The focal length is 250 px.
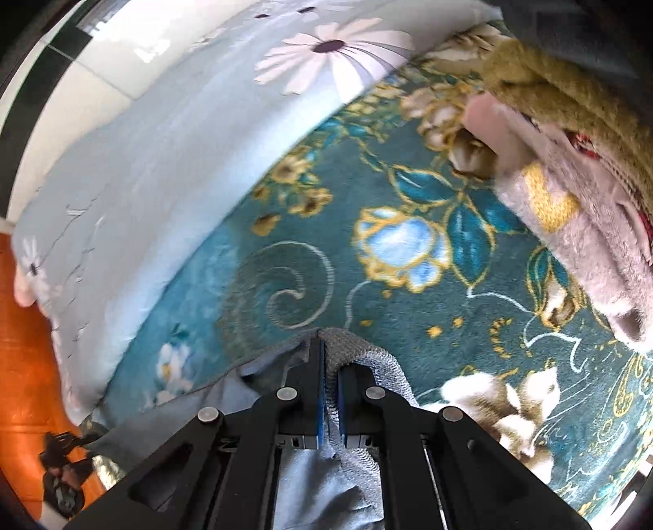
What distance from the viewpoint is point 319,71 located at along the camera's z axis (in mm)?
216

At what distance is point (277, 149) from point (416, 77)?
0.648 ft

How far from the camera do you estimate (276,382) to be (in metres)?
0.18

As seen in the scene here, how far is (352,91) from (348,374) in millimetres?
291

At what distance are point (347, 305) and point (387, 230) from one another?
0.238ft

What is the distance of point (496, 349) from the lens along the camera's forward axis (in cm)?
15.2

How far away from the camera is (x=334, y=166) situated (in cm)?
23.5

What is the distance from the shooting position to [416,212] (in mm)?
197

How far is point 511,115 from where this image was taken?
113mm

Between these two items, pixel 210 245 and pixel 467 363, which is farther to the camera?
pixel 210 245

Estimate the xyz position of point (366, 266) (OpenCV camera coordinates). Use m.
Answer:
(0.034, -0.010, 0.206)

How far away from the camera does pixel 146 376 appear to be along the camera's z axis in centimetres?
30.3

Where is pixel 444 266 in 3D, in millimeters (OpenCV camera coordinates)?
(93, -9, 180)

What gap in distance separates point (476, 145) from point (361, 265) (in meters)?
0.17

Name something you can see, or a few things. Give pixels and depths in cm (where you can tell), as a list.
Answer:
- grey garment [359, 350]: 11.0 cm
- teal floral blanket [309, 261]: 22.7 cm
- pale blue daisy-print pillow [171, 135]: 30.9 cm
- cloth [318, 489]

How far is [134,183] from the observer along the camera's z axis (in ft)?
1.07

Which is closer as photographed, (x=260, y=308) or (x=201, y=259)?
(x=260, y=308)
